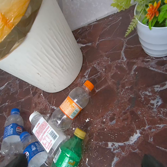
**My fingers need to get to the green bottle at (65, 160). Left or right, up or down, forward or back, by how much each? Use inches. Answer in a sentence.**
Move 1.5 inches to the left, 6.6 inches down and 4.6 inches forward.

